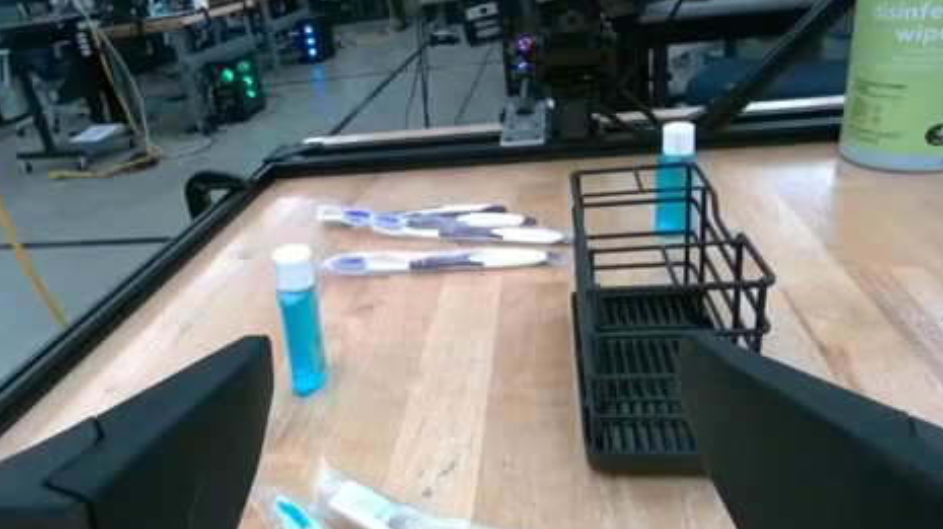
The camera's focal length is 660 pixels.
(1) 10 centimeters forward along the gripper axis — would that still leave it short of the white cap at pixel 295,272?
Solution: Yes.
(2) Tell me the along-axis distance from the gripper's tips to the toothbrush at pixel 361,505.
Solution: About 0.154 meters along the axis.
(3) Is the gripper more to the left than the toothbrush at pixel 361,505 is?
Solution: No.
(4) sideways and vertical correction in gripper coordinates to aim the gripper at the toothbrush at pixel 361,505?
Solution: It's 0.034 meters left and 0.170 meters down.
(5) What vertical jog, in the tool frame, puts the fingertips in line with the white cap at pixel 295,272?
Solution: Move 0.092 meters down.
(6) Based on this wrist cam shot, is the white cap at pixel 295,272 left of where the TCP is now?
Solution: Yes.
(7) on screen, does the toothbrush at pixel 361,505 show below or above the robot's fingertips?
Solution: In the camera image, the toothbrush at pixel 361,505 is below the robot's fingertips.
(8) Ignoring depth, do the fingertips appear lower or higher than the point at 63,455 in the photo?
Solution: In the photo, the fingertips appear higher than the point at 63,455.
